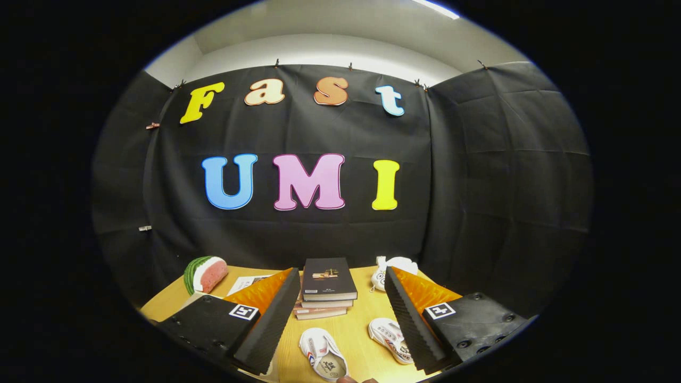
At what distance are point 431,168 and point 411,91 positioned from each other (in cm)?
69.0

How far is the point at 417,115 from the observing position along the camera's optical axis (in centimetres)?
101.3

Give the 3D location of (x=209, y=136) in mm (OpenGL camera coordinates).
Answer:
(-759, 396, -702)

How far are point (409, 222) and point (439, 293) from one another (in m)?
1.002

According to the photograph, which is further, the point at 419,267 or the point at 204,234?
the point at 419,267

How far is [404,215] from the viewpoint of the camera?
1.013 metres

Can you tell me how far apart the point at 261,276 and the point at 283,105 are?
990mm

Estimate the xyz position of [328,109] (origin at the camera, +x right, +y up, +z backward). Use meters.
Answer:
(-0.093, 0.575, -0.861)

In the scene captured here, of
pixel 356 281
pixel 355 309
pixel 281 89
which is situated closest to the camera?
pixel 355 309

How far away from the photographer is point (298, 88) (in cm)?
80.0

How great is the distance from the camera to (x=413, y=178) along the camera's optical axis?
1.016 metres

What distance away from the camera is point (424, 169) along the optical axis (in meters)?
1.037

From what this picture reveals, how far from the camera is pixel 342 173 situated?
904 millimetres

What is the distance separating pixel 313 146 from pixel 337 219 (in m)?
0.461

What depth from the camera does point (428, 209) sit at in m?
1.066

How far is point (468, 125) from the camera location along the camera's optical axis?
0.747 m

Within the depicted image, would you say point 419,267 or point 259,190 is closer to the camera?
point 259,190
